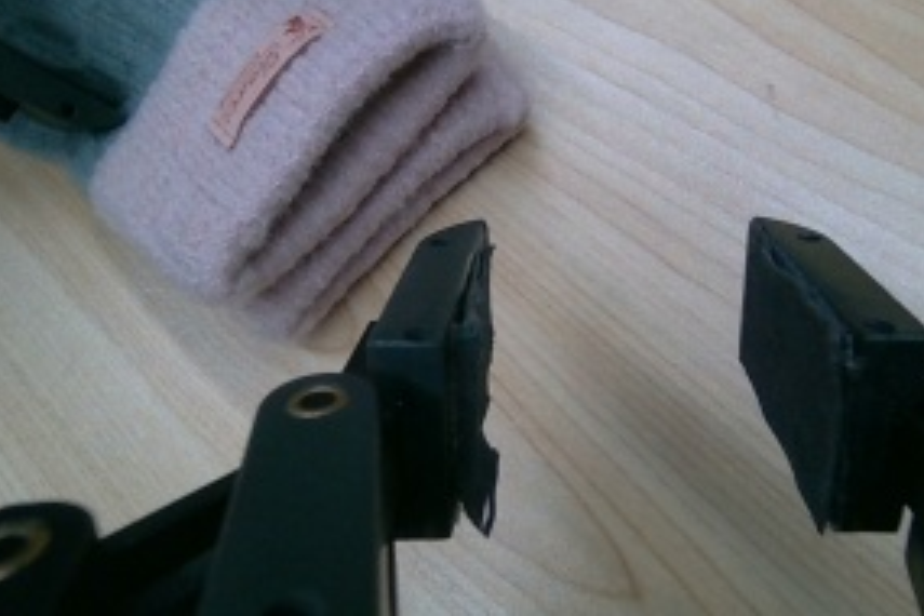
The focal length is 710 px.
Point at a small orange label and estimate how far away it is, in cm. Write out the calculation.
Location: (299, 30)
Endpoints: (216, 133), (316, 10)
Size in the image = √((316 - 216)² + (133 - 10)²) = 159 px
Real size ≈ 3.1 cm
Depth = focal length · real size / size in the image = 710 · 3.1 / 159 = 13.8 cm
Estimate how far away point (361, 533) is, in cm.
5.1
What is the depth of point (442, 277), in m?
0.08
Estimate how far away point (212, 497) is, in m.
0.06
